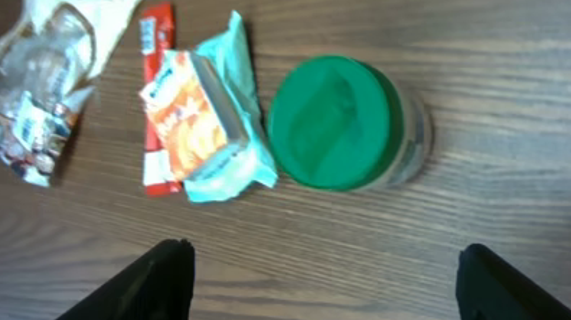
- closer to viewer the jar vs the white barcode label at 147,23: The jar
